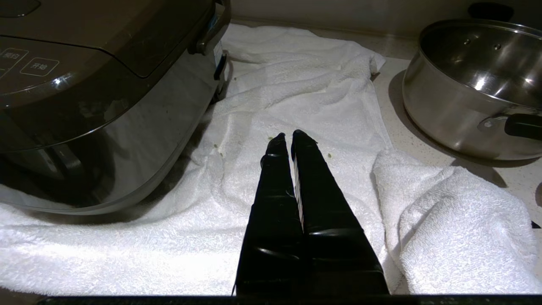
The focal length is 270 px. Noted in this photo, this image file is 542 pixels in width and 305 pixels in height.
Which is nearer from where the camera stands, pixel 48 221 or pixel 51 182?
pixel 51 182

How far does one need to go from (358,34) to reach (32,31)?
22.87 inches

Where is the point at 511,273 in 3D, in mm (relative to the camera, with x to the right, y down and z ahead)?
(207, 103, 238)

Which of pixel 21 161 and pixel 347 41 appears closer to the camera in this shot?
pixel 21 161

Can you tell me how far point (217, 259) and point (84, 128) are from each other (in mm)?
189

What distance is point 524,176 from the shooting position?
1.317ft

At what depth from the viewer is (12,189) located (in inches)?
9.64

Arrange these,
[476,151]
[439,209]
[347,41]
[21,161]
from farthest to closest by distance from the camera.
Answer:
[347,41], [476,151], [439,209], [21,161]

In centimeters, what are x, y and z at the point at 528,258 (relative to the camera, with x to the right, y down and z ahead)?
(23.9, 9.7, 25.6)

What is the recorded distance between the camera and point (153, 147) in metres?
0.291

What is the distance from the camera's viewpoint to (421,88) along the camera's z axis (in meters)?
0.416

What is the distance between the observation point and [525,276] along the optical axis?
0.237m

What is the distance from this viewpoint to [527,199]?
14.86 inches

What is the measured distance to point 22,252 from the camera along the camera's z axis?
0.317 meters

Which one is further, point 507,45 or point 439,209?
point 507,45

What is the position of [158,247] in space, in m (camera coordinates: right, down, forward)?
(-0.133, 0.108, 0.319)

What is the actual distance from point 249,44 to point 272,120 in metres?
0.239

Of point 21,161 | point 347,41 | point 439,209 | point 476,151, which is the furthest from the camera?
point 347,41

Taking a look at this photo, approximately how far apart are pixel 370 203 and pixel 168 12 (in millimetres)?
316

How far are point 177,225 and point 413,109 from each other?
0.394 m

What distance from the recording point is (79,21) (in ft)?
0.731

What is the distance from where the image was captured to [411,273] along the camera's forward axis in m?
0.253

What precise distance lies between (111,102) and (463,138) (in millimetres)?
438
